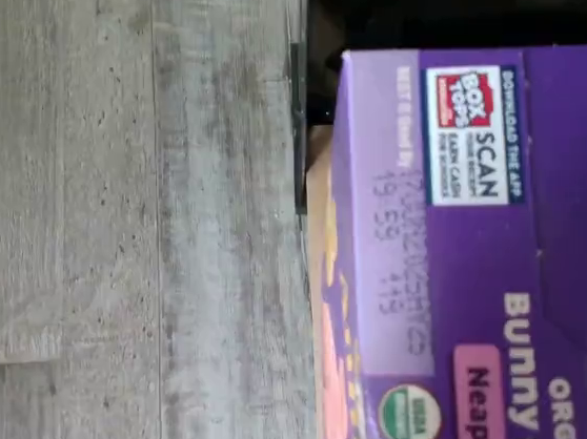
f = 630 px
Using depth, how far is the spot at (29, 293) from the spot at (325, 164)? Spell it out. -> Twenty centimetres
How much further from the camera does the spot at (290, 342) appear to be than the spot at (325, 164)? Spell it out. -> Six centimetres
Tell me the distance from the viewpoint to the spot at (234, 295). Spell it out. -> Thirty-eight centimetres
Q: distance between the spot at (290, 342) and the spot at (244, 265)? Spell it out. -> Five centimetres
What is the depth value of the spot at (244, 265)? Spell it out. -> Thirty-eight centimetres
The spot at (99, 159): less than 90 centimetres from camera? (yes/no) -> Yes
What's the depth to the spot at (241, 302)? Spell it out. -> Thirty-eight centimetres
